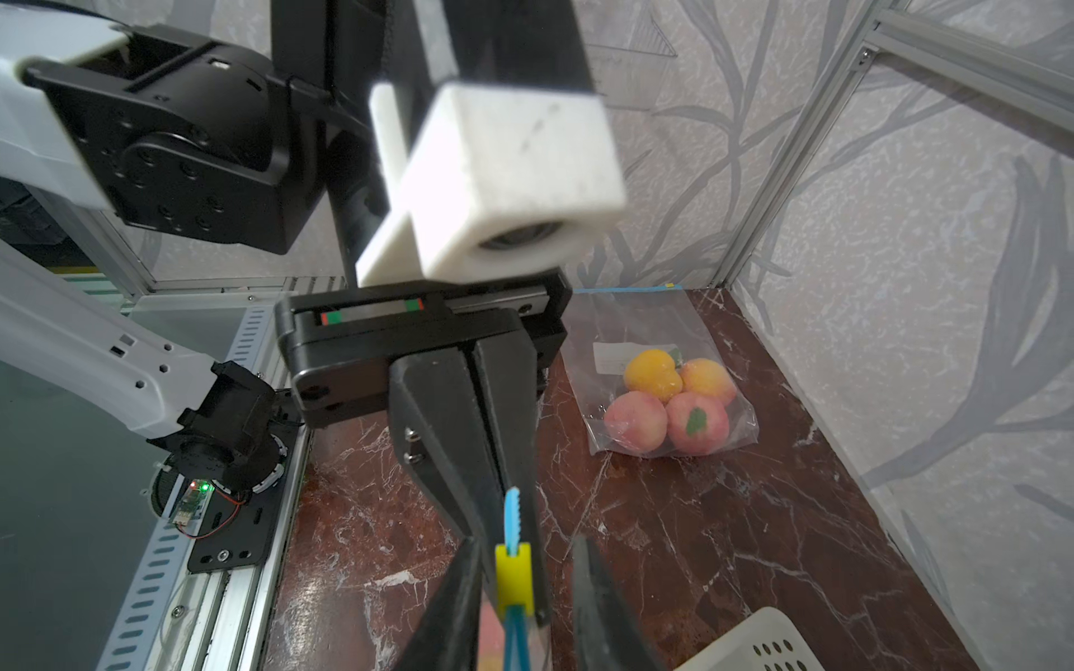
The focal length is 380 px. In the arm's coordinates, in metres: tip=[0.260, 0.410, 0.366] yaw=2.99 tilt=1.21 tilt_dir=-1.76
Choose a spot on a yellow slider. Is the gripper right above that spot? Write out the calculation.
Yellow slider: pixel (515, 575)
Where the gripper would land: (527, 553)
Gap right in the image ≈ -0.003 m
Gap up in the image ≈ -0.006 m
Image right, in the arm's axes = (cos(yaw), sin(yaw)) = (cos(2.99), sin(2.99)) = (-0.989, 0.151)
Image up, in the arm's axes = (-sin(yaw), cos(yaw)) = (-0.151, -0.989)
Move = gap right * image right + gap up * image up = -0.003 * (-0.989, 0.151) + (-0.006) * (-0.151, -0.989) = (0.004, 0.005) m
Target = tip + move = (0.260, 0.410) + (0.004, 0.005) = (0.264, 0.415) m
Distance to move = sqrt(0.004^2 + 0.005^2) = 0.006 m
Lined up (within 0.02 m)? 0.006 < 0.02, so yes
